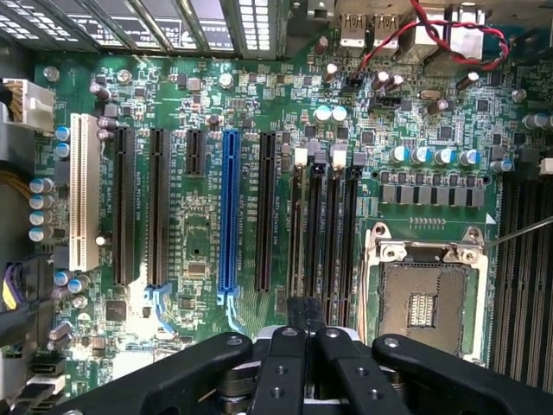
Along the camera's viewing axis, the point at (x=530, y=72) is 20 centimetres out.
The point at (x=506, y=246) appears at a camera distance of 20 centimetres.
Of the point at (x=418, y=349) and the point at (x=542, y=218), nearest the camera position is the point at (x=418, y=349).
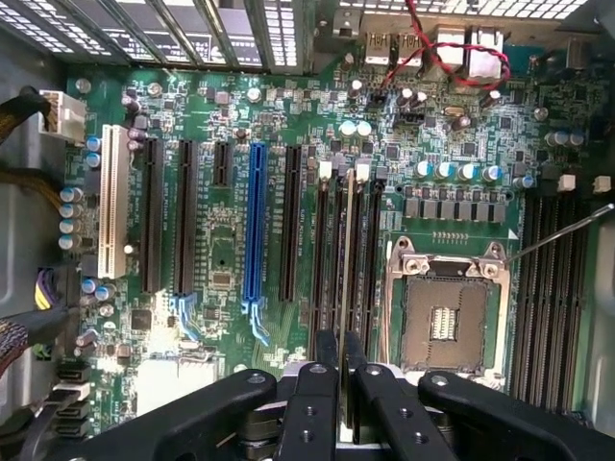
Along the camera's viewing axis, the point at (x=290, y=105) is 22 centimetres out.
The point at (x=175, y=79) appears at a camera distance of 22 centimetres.
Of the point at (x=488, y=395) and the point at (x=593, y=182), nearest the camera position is the point at (x=488, y=395).
